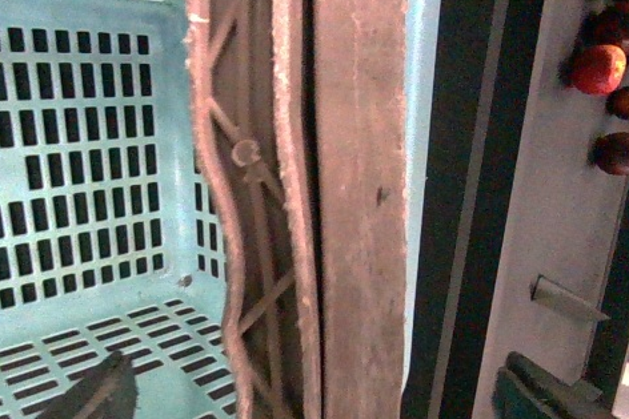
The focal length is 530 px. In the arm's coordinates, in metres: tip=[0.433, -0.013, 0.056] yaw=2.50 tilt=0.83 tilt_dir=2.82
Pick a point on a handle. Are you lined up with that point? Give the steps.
Handle: pixel (349, 198)
Going straight down, the gripper lands at: (310, 367)
Gap right in the picture ≈ -0.006 m (measured parallel to the ground, though from here the point appears right of the landing spot)
Gap up in the picture ≈ 0.034 m
Picture right, in the arm's axes = (cos(yaw), sin(yaw)) = (cos(2.50), sin(2.50)) = (-0.801, 0.598)
Picture up, in the arm's axes = (-sin(yaw), cos(yaw)) = (-0.598, -0.801)
Move = gap right × picture right + gap up × picture up = -0.006 × (-0.801, 0.598) + 0.034 × (-0.598, -0.801) = (-0.016, -0.031) m
Goal = tip + move = (0.433, -0.013) + (-0.016, -0.031) = (0.417, -0.044) m
Length of the move = √((-0.016)² + (-0.031)²) = 0.035 m
Lined up (within 0.02 m)? 0.035 ≥ 0.02, so no
